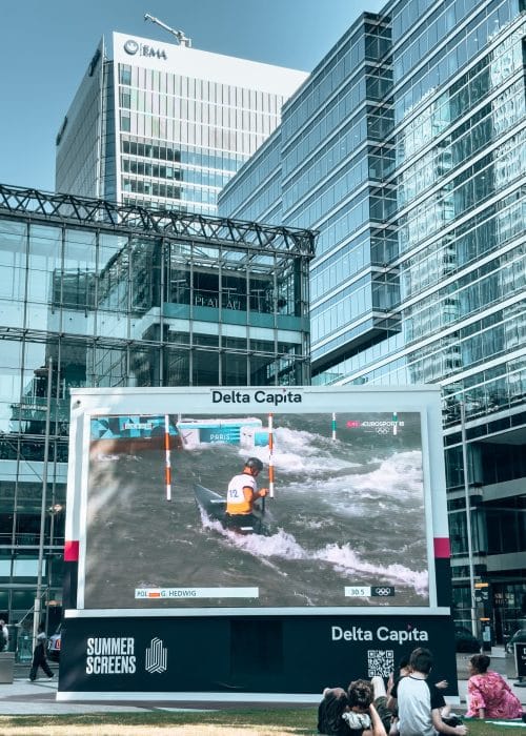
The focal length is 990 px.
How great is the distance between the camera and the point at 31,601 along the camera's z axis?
4903 centimetres

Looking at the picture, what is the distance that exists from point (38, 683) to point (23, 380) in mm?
26492

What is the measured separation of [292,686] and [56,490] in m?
33.7

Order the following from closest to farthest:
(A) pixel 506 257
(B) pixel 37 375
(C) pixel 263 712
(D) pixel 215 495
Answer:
(C) pixel 263 712, (D) pixel 215 495, (B) pixel 37 375, (A) pixel 506 257

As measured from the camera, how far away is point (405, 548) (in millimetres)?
19844

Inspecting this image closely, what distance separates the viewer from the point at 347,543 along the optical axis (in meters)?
19.9

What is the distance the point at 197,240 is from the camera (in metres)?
57.0

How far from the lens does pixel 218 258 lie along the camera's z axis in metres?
57.5

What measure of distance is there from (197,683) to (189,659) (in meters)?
0.48

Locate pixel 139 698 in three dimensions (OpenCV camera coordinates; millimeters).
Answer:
(-2411, 6453, 19391)

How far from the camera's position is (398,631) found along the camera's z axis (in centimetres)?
1950

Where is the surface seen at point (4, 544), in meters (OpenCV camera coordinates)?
(-12.88, 8.79, 49.59)

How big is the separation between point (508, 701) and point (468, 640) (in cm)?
3225

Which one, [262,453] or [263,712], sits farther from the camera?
[262,453]

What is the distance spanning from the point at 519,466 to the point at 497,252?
14.9 m

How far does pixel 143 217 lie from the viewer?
2195 inches

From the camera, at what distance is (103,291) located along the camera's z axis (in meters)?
54.8

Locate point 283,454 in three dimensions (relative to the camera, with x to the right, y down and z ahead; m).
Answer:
(0.42, 1.79, 20.45)

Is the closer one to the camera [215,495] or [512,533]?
[215,495]

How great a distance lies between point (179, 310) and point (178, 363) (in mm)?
2964

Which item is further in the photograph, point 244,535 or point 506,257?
point 506,257

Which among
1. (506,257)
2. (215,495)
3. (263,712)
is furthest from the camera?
(506,257)

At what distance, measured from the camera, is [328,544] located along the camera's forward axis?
20.0 m
